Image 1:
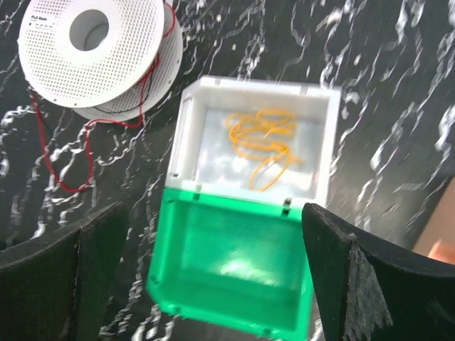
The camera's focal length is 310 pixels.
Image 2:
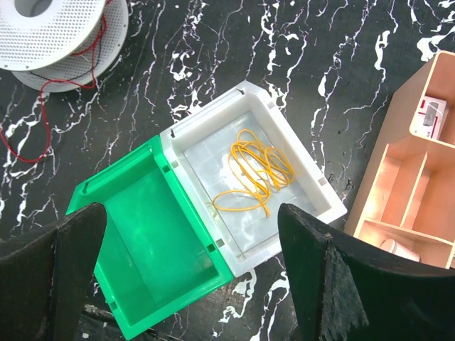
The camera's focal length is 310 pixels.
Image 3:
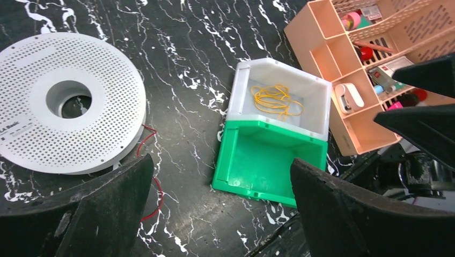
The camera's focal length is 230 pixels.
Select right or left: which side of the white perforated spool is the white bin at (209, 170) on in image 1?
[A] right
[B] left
[A] right
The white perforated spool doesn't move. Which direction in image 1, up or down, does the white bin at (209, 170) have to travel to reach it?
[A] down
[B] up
[B] up
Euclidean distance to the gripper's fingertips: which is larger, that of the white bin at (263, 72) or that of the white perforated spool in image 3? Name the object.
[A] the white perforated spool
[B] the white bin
[B] the white bin
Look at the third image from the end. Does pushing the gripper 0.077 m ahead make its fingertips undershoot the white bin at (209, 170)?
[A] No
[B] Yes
[B] Yes
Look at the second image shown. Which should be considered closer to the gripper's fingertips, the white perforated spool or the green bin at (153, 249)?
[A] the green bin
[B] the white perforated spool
[A] the green bin
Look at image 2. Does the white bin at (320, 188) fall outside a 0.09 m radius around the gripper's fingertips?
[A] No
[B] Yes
[B] Yes
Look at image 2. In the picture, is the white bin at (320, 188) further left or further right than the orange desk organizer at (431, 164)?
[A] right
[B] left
[B] left
